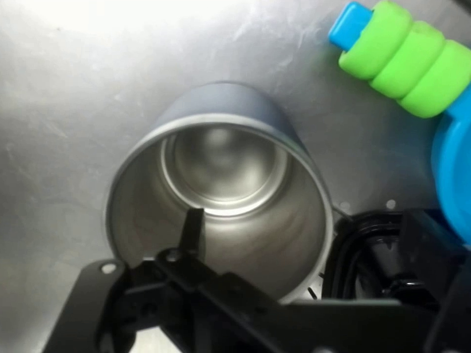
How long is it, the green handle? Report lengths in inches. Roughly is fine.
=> 2 in.
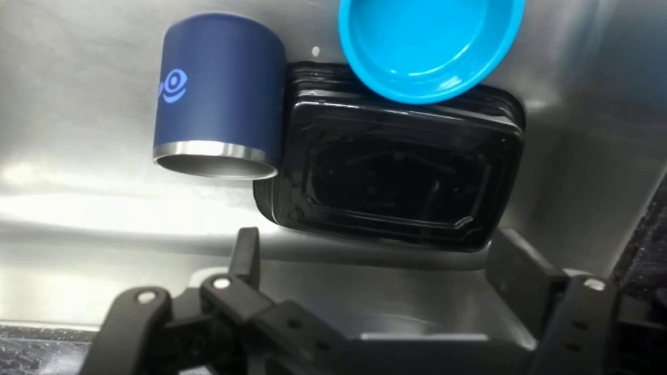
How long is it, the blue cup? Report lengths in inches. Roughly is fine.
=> 5 in.
